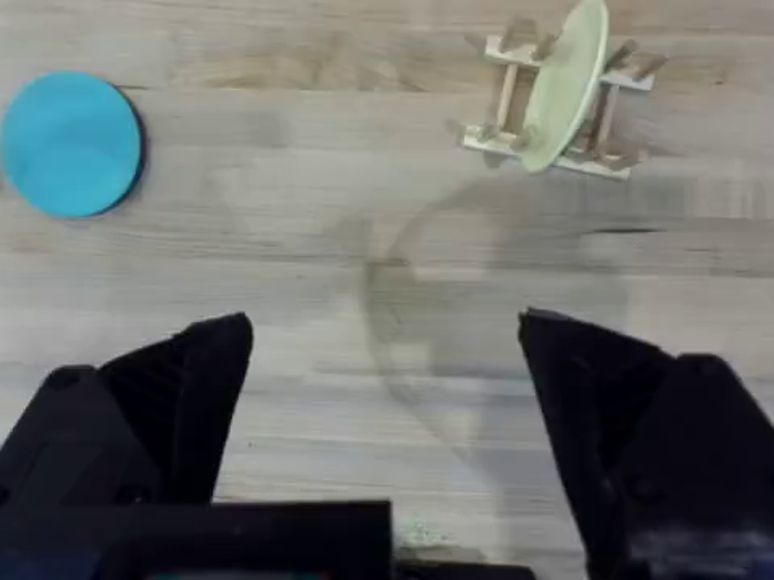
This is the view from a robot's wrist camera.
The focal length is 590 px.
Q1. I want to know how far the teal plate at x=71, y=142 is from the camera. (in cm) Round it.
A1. approx. 47 centimeters

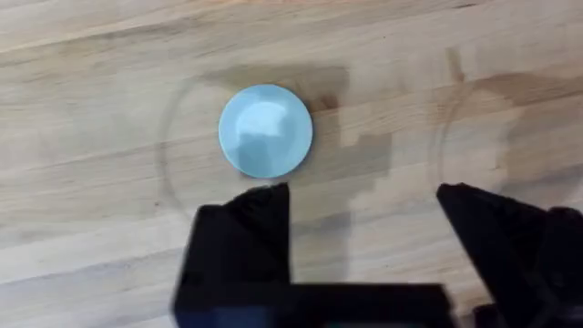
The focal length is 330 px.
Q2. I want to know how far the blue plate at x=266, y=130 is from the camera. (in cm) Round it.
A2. approx. 41 centimeters

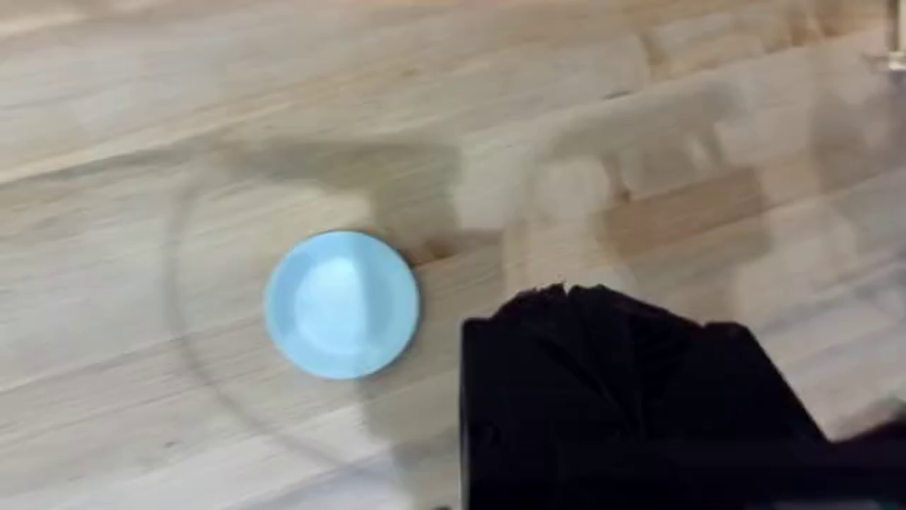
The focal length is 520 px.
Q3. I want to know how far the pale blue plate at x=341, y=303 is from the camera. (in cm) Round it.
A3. approx. 40 centimeters

